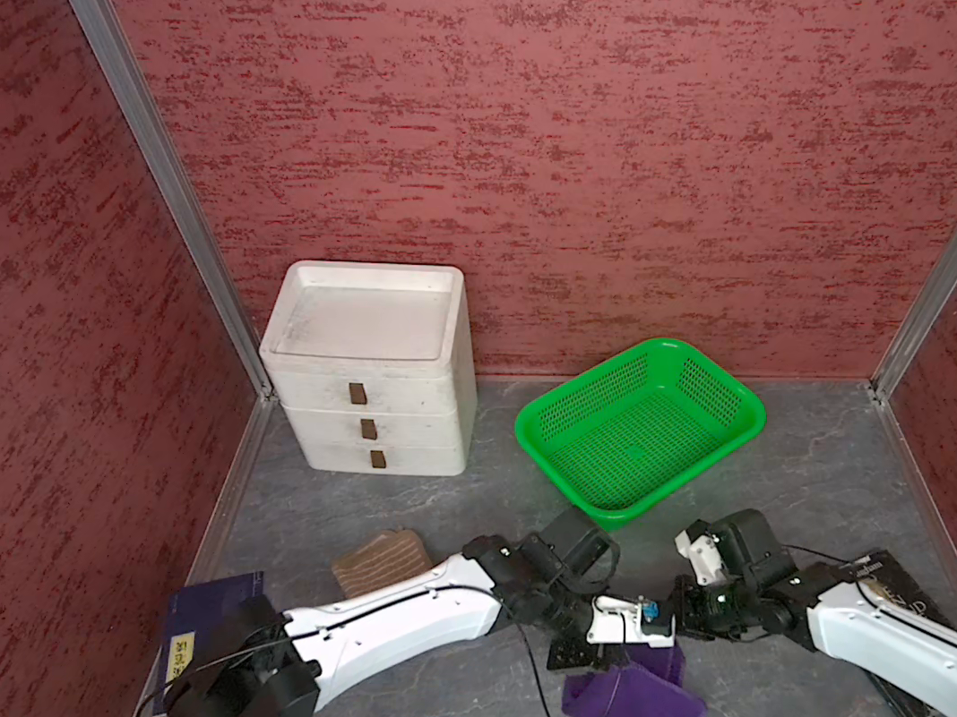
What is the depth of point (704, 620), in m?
0.774
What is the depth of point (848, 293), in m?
1.121
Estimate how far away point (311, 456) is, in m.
1.072
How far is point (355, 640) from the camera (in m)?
0.478
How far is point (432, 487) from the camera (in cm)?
108.0
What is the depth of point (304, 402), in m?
0.966
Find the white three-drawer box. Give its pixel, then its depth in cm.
(373, 366), 90.3 cm
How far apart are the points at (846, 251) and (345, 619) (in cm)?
96.2
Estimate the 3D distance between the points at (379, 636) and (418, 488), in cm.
60.2
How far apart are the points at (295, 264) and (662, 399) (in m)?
0.664
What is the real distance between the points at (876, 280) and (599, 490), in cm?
59.1
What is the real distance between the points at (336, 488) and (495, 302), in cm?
41.5
